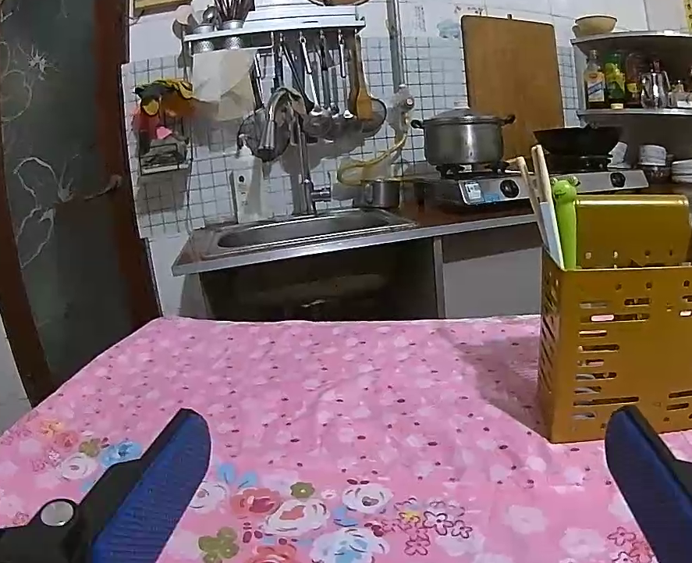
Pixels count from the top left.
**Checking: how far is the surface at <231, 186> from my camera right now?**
I'd estimate 1.56 meters.

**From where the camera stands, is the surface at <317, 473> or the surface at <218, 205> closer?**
The nearer one is the surface at <317, 473>.

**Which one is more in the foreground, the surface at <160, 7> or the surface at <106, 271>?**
The surface at <160, 7>, I think.

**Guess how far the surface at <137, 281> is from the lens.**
Depth: 1.58 meters.

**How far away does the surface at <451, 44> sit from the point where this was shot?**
The depth is 1.60 meters.

